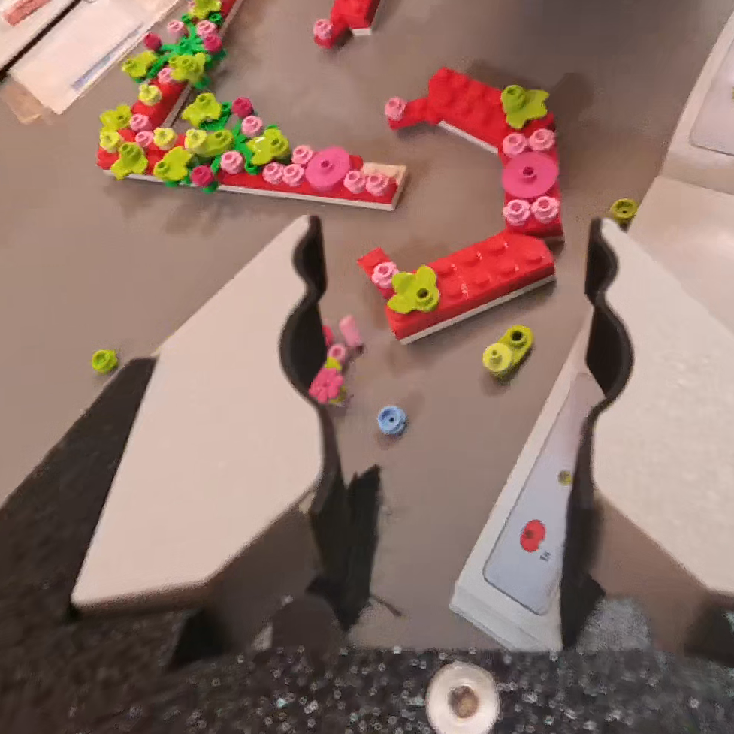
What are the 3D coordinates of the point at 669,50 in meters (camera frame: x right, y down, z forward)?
(0.099, -0.103, 0.171)

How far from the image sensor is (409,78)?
211mm

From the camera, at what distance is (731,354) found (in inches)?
3.36

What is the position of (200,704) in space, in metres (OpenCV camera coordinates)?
(-0.013, 0.027, 0.056)

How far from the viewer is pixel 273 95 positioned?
23.5cm

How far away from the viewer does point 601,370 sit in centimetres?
10.4

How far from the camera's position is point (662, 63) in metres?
0.17

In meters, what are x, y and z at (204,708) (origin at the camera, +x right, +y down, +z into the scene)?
(-0.012, 0.027, 0.056)

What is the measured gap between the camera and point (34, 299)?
0.24 m

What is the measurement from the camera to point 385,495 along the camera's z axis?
0.542 ft

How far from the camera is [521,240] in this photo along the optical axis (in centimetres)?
16.1

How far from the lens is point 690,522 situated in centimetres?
6.6
